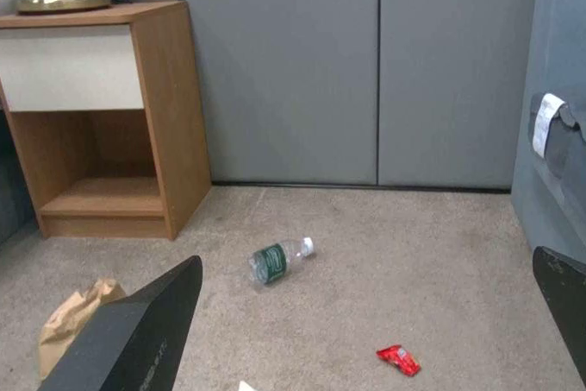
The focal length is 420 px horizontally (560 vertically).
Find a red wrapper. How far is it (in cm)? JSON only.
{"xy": [394, 353], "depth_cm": 77.4}
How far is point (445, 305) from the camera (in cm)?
88.2
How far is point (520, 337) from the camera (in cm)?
80.1
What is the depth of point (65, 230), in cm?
114.6
